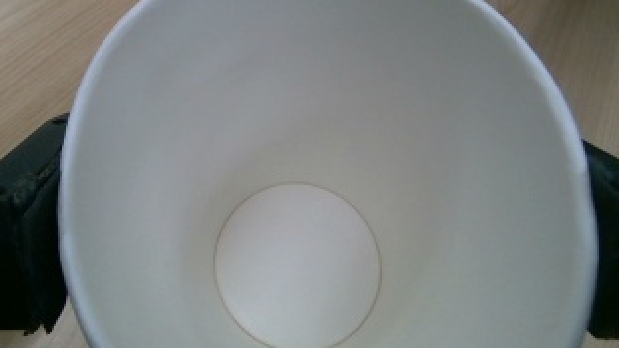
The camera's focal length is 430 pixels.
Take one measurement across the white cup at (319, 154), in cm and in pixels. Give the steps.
Physical span: about 8.4 cm
Endpoints: (64, 154), (582, 154)
Span in the image = 582 - 64 = 518 px
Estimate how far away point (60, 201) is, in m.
0.069
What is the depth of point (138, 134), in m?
0.089
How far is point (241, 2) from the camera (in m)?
0.092
